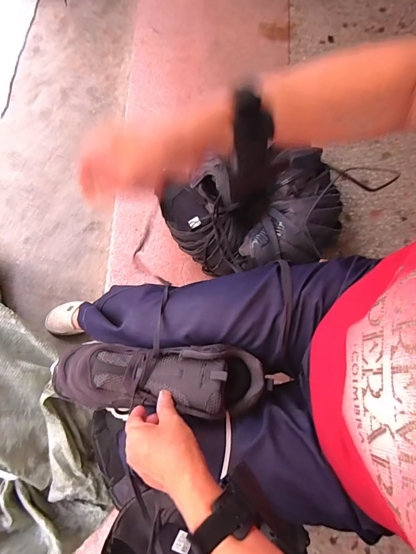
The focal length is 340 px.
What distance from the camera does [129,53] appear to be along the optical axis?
110.2 centimetres

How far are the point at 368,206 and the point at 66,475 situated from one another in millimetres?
1045

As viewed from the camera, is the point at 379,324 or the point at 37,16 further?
the point at 37,16

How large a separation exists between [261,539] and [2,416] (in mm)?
592

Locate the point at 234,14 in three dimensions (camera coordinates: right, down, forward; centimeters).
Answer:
(8.8, -87.1, 113.0)

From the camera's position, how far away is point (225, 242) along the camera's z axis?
81.5cm

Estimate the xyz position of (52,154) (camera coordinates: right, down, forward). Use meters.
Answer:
(-0.479, -0.377, 1.047)

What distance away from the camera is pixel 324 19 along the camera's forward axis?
1.187 m

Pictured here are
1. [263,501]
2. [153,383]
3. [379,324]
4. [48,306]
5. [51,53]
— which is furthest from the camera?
[51,53]

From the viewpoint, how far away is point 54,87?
110.1cm

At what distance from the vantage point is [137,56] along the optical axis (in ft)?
3.602

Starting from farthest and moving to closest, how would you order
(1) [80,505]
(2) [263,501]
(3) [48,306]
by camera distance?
(3) [48,306] > (1) [80,505] > (2) [263,501]

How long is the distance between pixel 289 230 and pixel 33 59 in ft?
3.439

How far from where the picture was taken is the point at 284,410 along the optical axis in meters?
0.458

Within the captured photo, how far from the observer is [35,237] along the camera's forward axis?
3.173ft

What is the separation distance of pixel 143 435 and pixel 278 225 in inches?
22.75

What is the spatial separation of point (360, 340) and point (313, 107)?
0.194 m

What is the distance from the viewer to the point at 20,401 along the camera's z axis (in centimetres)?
71.3

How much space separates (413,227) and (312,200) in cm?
41.9

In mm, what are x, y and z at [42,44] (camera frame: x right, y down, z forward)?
(-555, -779, 1141)

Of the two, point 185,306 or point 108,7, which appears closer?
point 185,306

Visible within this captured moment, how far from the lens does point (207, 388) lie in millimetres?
417

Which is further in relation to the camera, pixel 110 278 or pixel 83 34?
pixel 83 34
